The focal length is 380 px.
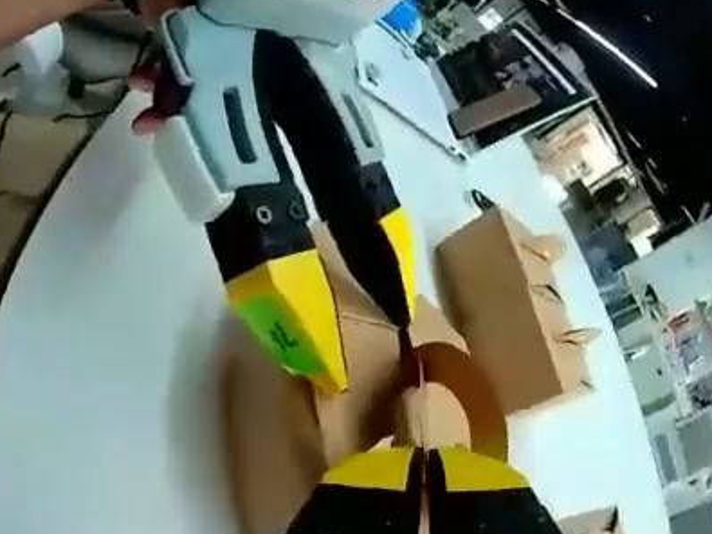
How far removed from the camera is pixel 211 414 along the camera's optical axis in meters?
0.17

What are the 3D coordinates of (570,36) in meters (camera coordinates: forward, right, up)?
(3.811, 2.717, 3.149)

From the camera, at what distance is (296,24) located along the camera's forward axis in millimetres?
115

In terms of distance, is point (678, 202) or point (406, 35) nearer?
point (406, 35)

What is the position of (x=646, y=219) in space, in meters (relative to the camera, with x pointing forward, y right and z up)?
(3.953, 3.815, 0.661)

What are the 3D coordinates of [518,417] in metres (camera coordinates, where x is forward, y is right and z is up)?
(0.309, 0.146, -0.141)

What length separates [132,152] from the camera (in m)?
0.20

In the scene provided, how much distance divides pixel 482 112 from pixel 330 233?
0.55 meters

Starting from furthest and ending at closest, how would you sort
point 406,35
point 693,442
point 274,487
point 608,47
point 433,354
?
1. point 608,47
2. point 693,442
3. point 406,35
4. point 433,354
5. point 274,487

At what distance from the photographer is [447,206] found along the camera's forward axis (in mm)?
483

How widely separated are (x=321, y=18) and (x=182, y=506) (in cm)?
20.4

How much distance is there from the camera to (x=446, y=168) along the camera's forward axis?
0.55 metres

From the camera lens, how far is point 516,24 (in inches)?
26.38

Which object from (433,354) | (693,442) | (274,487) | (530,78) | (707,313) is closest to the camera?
(274,487)

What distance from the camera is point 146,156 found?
210 mm

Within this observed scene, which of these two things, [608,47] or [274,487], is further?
[608,47]

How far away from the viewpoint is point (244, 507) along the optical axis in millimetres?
147

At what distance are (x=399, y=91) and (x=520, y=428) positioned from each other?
0.51m

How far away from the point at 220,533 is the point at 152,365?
0.272ft

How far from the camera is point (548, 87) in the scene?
539 millimetres

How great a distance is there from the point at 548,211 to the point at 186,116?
109.5cm

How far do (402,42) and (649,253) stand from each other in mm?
4923

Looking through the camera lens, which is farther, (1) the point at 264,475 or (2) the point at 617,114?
(2) the point at 617,114
